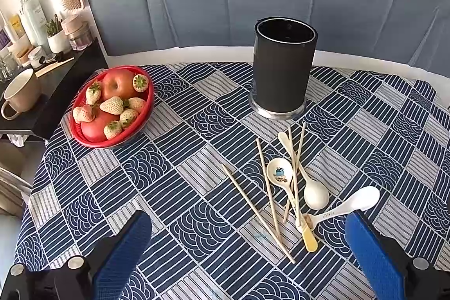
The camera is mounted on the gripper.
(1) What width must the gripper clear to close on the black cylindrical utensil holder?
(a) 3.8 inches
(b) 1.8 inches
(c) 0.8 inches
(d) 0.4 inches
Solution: a
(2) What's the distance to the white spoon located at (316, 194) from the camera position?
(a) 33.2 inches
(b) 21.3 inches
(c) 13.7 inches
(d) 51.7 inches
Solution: c
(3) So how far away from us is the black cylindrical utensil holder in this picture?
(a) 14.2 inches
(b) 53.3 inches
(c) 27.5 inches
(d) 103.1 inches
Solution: a
